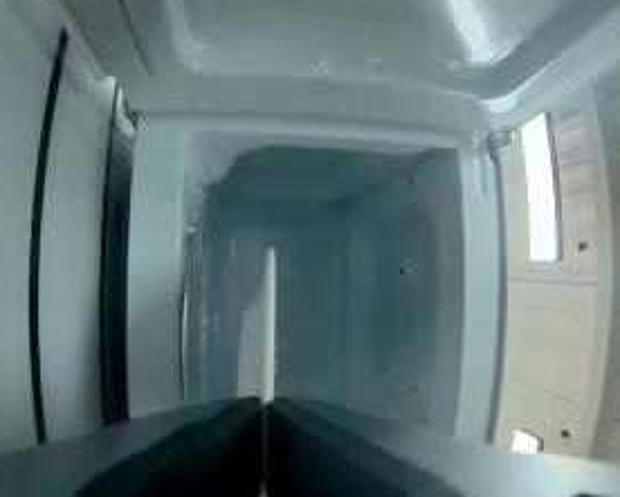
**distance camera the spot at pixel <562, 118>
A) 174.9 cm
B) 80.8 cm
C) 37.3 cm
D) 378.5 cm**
A

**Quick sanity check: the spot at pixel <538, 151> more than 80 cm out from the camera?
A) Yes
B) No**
A

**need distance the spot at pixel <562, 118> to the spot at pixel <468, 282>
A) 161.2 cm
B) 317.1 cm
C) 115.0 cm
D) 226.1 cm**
D

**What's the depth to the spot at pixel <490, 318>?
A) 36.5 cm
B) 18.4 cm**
B

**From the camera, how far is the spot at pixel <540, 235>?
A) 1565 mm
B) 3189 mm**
A

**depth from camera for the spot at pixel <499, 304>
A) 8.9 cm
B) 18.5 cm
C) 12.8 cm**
B

